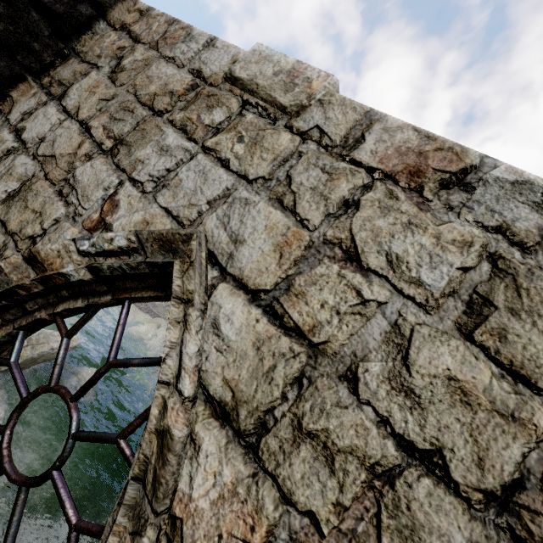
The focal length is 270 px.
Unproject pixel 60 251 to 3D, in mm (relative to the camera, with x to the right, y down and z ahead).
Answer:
(-1175, -111, 1514)

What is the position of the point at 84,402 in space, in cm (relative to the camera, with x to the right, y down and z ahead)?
(-1266, 887, 1838)

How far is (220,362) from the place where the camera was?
1.15 m

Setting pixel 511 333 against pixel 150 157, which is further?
pixel 150 157

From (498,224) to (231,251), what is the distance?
1138 millimetres

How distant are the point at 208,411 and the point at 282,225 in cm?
87

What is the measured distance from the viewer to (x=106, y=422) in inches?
724

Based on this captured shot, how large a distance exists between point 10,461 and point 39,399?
791 inches

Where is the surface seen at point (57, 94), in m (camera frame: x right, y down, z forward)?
(-1.78, -1.47, 2.25)

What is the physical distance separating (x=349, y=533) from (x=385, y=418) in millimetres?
361

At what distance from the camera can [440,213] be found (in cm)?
116

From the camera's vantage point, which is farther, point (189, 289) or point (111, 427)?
point (111, 427)

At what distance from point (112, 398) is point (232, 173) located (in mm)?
24875

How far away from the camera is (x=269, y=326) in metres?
1.15

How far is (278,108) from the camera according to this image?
1.60 m

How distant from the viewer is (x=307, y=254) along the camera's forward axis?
48.5 inches

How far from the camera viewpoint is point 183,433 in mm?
1031

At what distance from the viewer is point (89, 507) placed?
13.2 m

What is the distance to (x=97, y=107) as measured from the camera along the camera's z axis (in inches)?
80.7

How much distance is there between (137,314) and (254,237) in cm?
3898

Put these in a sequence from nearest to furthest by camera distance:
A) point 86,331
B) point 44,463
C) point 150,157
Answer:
1. point 150,157
2. point 44,463
3. point 86,331

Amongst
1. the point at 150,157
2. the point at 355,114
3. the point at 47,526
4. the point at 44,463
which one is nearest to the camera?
the point at 355,114

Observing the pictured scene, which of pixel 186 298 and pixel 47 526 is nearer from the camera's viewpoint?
pixel 186 298
